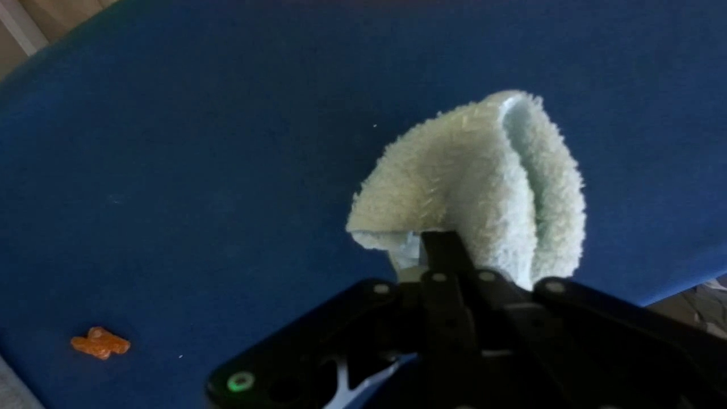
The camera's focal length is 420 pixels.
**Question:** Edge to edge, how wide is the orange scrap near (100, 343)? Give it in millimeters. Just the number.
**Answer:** 21

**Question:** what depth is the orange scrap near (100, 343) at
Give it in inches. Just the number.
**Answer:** 12.1

